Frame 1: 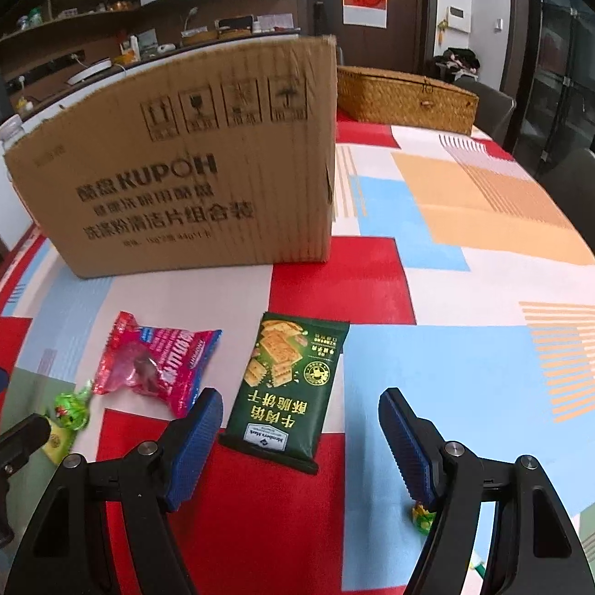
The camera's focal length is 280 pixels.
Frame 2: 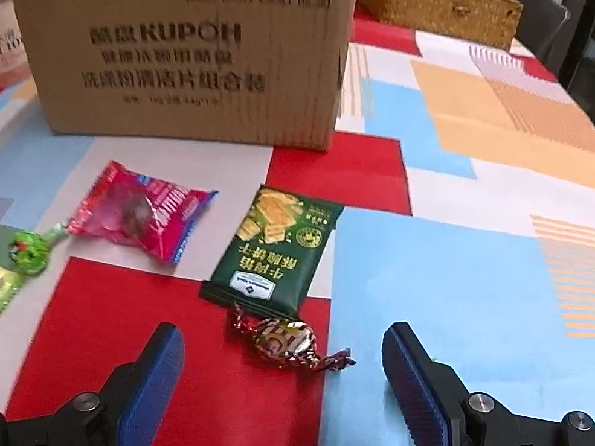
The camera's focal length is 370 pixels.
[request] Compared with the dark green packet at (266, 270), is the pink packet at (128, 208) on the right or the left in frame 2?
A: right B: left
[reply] B
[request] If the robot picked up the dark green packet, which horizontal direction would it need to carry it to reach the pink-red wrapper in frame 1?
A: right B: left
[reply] B
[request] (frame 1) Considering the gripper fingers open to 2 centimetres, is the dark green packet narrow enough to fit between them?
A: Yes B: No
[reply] B
